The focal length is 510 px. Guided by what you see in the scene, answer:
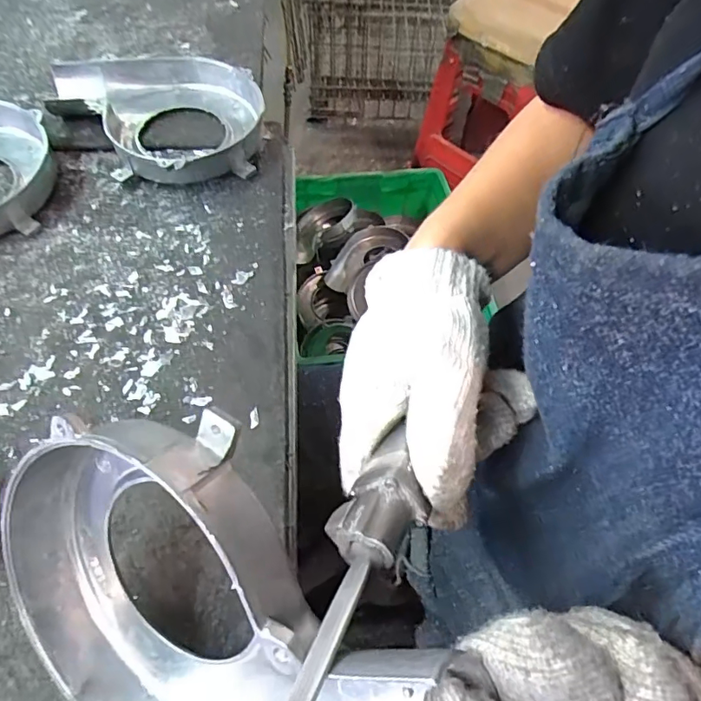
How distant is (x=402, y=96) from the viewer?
1470 mm

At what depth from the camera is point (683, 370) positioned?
162mm

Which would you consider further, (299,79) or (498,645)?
(299,79)

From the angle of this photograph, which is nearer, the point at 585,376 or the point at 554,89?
the point at 585,376

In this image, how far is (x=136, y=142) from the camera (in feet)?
1.53

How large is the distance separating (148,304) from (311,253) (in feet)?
2.42

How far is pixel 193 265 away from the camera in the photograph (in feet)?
1.31

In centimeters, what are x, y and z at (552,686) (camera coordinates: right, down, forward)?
(5.5, 9.1, 13.8)

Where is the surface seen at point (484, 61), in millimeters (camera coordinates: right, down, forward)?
(287, -619, 1088)

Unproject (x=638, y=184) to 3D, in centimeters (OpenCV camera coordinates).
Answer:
(10.4, -6.0, 18.4)

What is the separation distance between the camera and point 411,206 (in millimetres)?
1244

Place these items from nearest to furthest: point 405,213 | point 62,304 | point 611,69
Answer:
point 611,69, point 62,304, point 405,213

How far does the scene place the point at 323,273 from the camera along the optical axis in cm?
111.3

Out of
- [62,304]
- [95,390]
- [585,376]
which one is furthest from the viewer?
[62,304]

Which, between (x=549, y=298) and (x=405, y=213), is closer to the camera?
(x=549, y=298)

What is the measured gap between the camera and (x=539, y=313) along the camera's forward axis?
0.18m

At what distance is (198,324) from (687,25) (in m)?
0.31

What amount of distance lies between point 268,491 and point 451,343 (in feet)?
0.48

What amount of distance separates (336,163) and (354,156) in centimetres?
6.5

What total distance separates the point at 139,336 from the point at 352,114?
1.33m

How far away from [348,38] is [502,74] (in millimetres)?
518

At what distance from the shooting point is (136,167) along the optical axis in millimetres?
437

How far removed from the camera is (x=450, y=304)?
238 millimetres
